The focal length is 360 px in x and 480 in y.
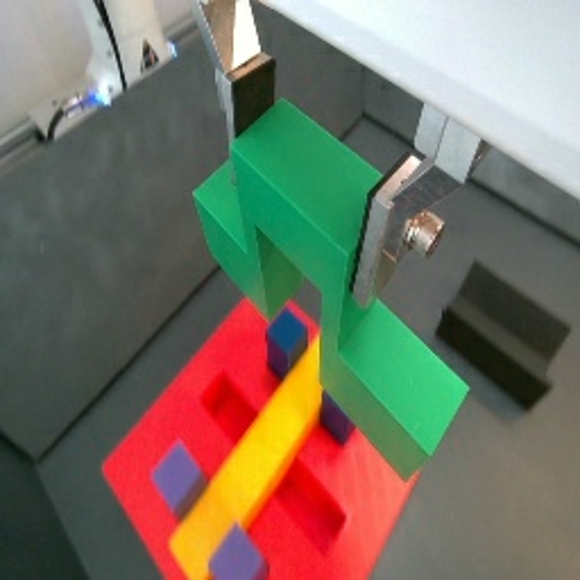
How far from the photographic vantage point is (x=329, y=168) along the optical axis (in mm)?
149

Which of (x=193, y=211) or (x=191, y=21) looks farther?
(x=191, y=21)

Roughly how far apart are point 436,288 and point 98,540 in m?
0.459

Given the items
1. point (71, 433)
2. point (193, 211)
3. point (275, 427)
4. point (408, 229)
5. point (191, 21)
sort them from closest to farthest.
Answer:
point (408, 229)
point (275, 427)
point (71, 433)
point (193, 211)
point (191, 21)

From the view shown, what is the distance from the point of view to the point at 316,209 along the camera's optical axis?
0.457ft

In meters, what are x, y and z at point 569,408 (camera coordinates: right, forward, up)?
(0.328, 0.402, -0.100)

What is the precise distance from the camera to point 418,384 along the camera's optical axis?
172mm

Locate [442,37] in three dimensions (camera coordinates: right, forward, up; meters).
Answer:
(0.028, 0.062, 0.034)

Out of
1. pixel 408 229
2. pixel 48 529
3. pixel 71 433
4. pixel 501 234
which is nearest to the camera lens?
pixel 408 229

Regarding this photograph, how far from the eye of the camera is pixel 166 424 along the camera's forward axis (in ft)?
1.168

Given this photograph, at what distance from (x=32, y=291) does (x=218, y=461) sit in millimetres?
252

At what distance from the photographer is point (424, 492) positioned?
0.369 meters

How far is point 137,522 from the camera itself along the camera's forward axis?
31.6 cm

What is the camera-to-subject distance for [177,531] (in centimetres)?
28.7

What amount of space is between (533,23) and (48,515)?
0.460 metres

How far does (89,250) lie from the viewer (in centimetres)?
41.6

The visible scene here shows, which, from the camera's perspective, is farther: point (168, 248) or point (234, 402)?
point (168, 248)

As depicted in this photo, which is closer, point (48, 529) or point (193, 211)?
point (48, 529)

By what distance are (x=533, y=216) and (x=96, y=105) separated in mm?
714

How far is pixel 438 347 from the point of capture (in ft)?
1.452

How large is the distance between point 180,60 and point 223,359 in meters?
0.303

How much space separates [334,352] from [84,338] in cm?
34.9

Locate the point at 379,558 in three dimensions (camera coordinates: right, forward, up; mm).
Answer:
(94, 344, -195)
